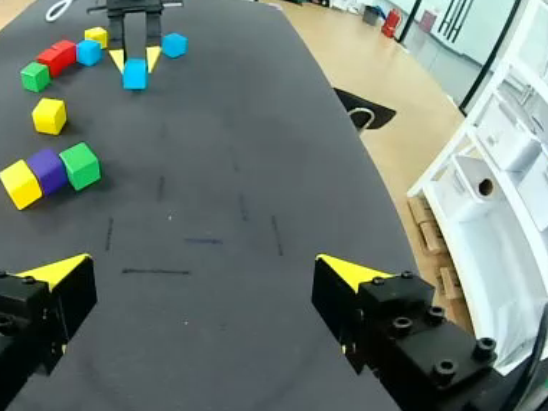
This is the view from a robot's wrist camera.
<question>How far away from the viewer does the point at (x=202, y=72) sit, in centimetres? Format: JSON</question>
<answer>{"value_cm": 43.6}</answer>
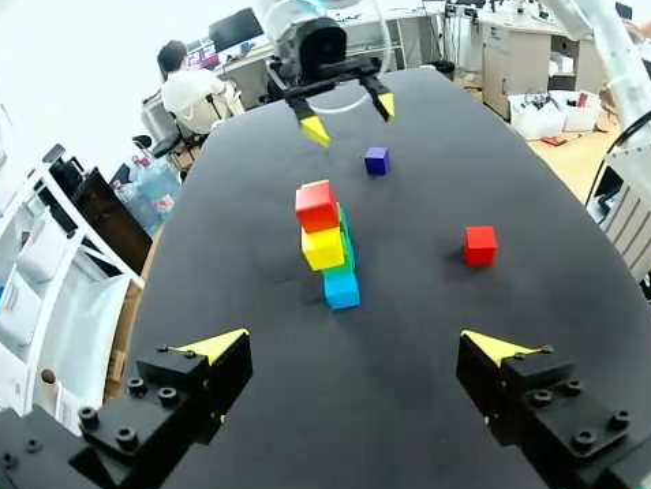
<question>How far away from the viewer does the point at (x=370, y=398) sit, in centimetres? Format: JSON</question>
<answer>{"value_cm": 23.2}</answer>
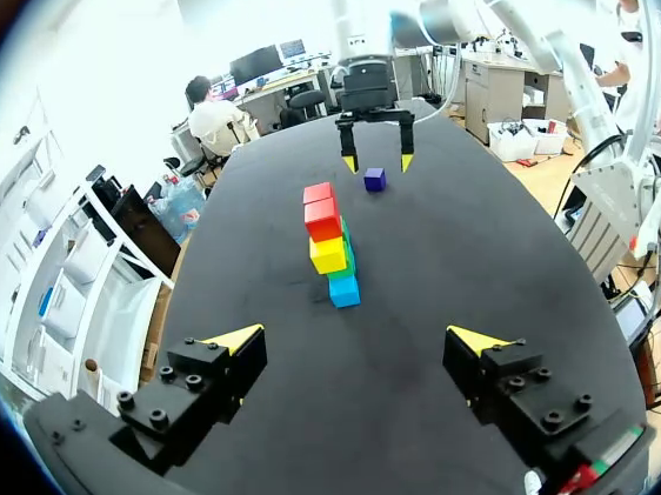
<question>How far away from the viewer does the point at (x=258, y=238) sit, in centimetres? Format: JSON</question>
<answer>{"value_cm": 43.1}</answer>
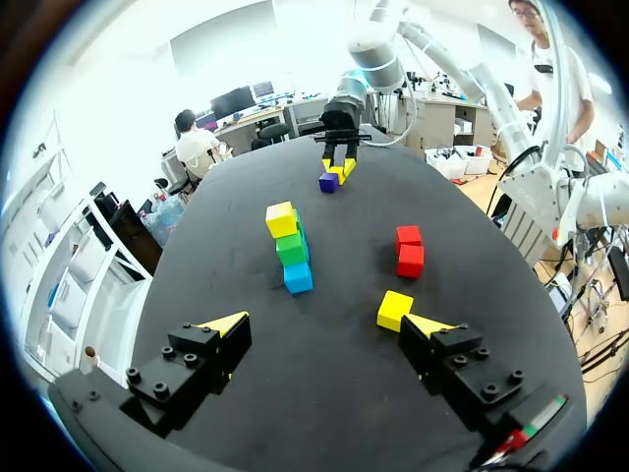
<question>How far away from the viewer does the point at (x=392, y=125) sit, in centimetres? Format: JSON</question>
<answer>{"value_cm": 232.9}</answer>
